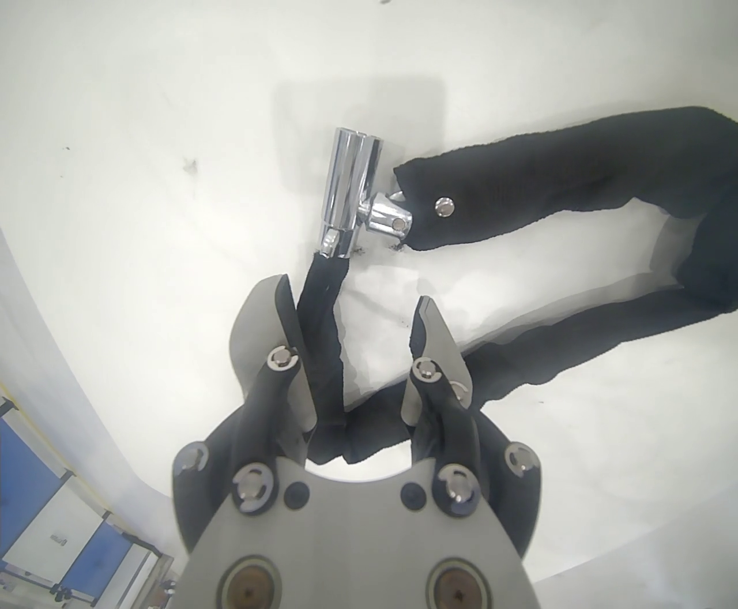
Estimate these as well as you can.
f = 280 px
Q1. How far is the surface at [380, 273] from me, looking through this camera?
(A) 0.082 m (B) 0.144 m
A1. B

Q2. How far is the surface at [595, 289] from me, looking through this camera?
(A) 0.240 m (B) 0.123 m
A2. B

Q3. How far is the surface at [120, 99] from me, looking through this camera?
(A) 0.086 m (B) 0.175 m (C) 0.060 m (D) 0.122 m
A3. D

